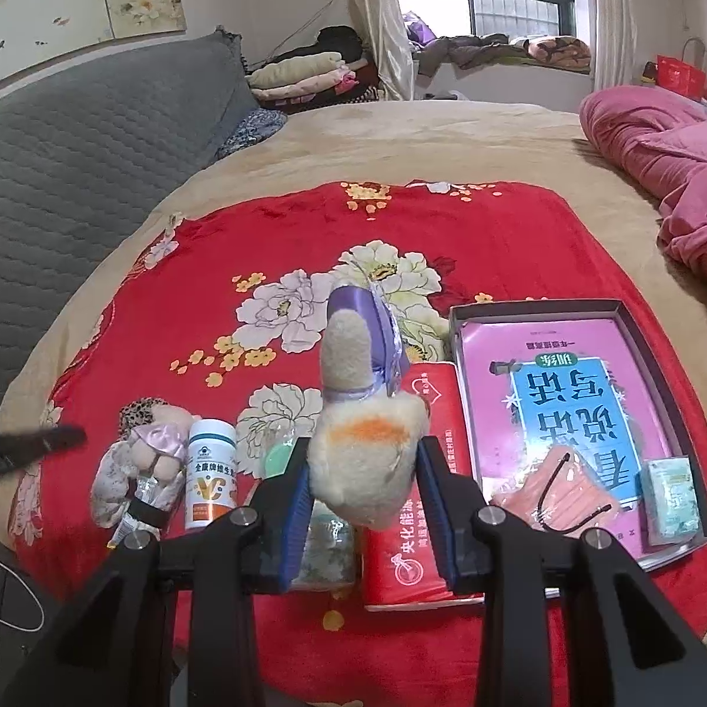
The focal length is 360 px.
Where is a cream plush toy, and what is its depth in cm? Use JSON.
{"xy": [361, 453], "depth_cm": 10.8}
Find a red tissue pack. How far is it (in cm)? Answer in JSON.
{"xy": [400, 573], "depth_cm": 17.9}
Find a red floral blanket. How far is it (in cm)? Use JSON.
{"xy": [217, 318], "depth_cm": 48.4}
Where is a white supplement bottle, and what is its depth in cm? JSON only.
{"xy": [211, 461], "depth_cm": 29.0}
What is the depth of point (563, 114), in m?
1.201
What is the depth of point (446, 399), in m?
0.255
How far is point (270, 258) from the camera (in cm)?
56.2
